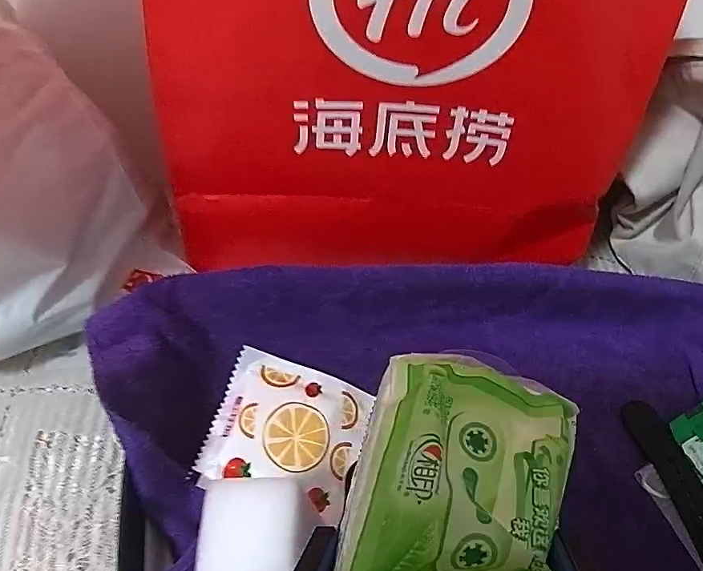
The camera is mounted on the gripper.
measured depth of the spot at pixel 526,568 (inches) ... 3.4
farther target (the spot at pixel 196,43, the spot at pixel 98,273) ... spot at pixel 98,273
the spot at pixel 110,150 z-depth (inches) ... 8.8
